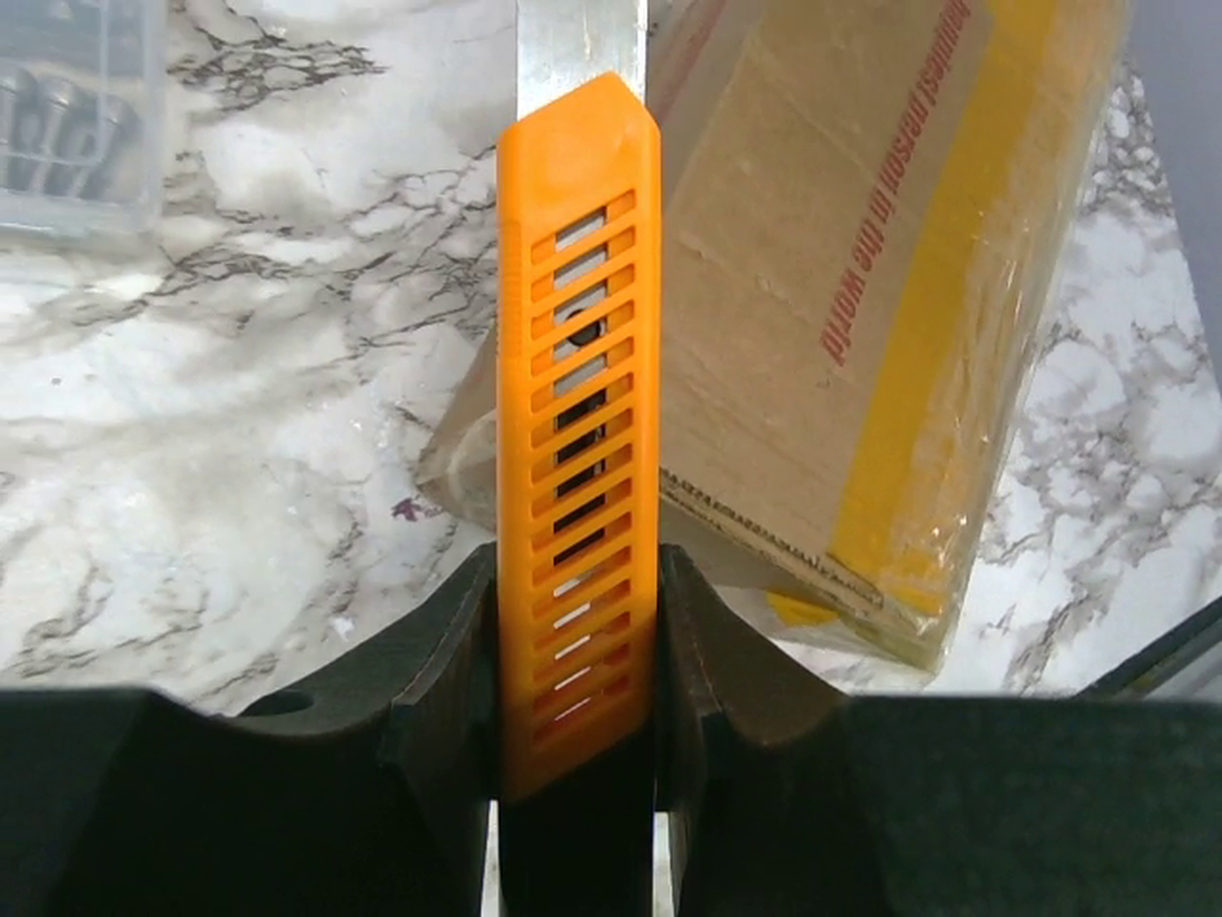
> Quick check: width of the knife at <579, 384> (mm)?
Approx. 23 mm.
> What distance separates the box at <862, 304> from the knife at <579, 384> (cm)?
Approx. 11 cm.
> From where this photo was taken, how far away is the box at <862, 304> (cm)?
Approx. 19 cm.
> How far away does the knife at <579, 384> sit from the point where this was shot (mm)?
Approx. 107 mm.
